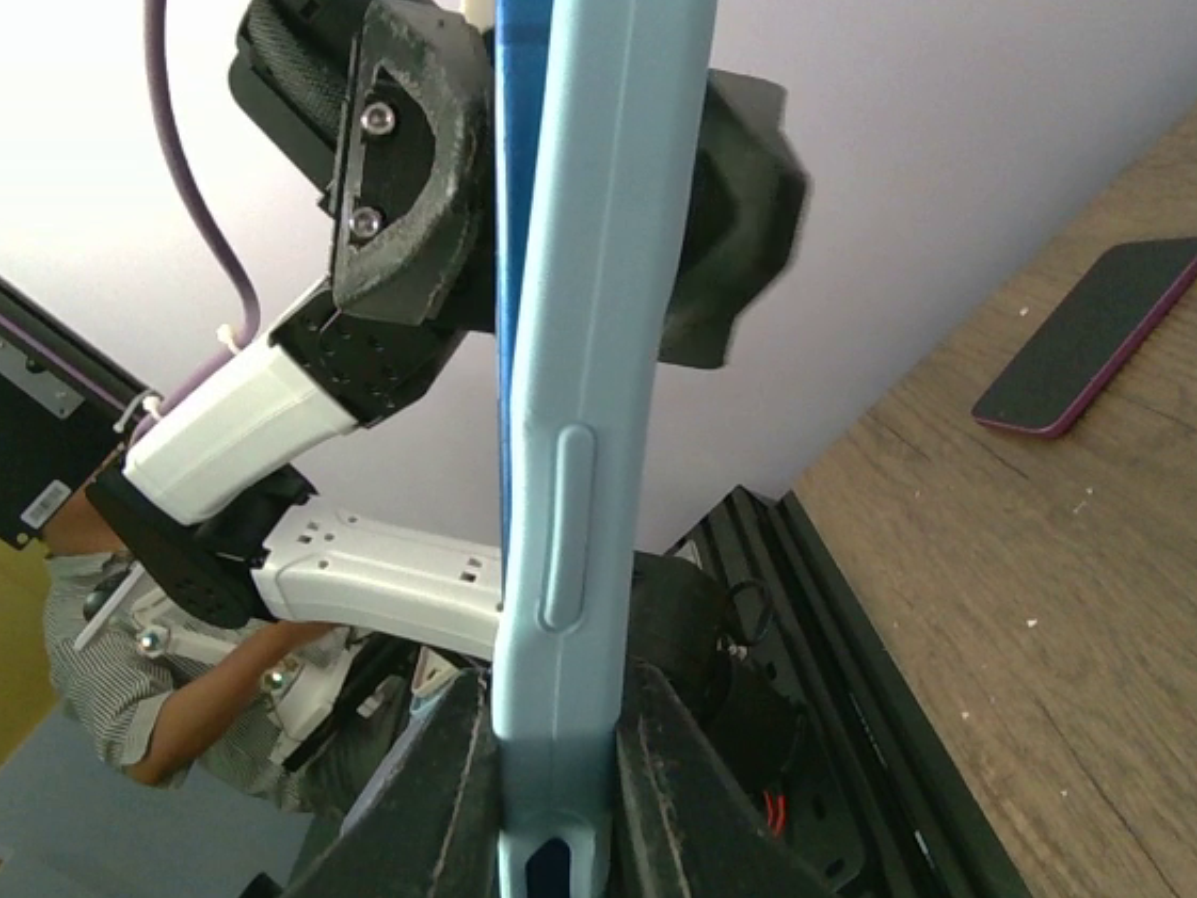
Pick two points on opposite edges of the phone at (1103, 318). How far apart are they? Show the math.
Physical size: about 14.8 cm
Endpoints: (1010, 429), (1172, 239)
Apparent size = sqrt((1172 - 1010)^2 + (429 - 239)^2) = 250 px
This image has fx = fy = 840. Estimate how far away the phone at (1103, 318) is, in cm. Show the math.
Distance = focal length * physical size / apparent size = 840 * 14.8 / 250 = 49.7 cm
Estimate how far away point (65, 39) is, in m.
0.63
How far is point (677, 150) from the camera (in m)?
0.07
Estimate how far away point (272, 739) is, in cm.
136.2
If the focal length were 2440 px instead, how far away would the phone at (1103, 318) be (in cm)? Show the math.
Distance = focal length * physical size / apparent size = 2440 * 14.8 / 250 = 144.4 cm
